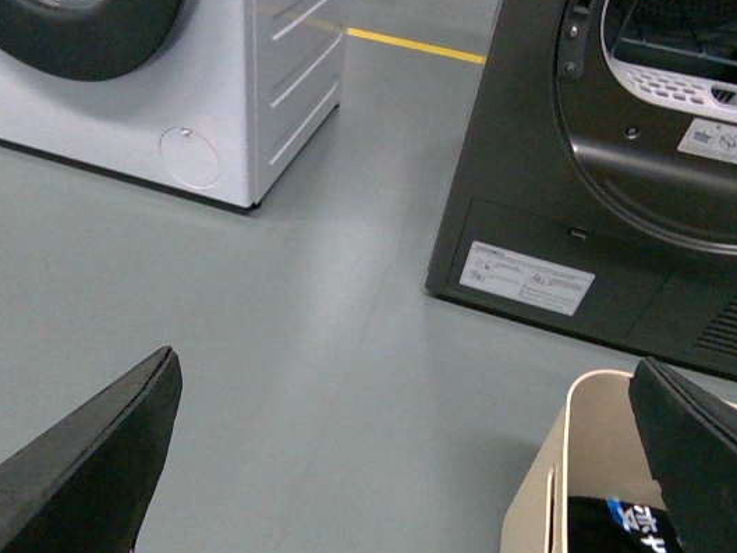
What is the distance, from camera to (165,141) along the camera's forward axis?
3.051ft

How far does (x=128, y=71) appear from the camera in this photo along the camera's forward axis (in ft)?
2.69

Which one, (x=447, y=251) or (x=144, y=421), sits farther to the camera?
(x=447, y=251)

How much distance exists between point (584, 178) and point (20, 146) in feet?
3.35

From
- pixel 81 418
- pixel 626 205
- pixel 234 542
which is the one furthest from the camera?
pixel 626 205

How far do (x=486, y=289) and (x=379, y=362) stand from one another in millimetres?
204

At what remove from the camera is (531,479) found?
1.754 ft

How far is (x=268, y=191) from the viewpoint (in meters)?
1.04

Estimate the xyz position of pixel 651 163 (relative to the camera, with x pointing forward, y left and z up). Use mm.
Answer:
(660, -333, 133)

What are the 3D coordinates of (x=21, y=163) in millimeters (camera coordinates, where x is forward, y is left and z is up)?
(1013, 651, 212)

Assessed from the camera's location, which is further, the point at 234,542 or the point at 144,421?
the point at 234,542

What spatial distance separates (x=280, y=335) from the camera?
78.7 cm

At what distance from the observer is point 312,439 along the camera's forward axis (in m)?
0.67

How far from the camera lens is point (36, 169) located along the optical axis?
1.00 meters

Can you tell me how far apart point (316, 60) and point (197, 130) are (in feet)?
1.08

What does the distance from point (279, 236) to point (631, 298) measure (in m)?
0.55

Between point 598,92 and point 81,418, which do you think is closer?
point 81,418

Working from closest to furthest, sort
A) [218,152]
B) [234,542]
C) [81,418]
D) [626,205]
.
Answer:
1. [81,418]
2. [234,542]
3. [626,205]
4. [218,152]

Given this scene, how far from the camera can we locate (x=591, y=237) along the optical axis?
738 mm

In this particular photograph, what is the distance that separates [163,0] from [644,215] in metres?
0.69

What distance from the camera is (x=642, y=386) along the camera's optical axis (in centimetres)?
9.8

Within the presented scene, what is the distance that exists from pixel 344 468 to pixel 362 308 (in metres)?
0.27

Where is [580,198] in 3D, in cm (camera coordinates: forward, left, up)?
(70.9, -26.8, 9.9)
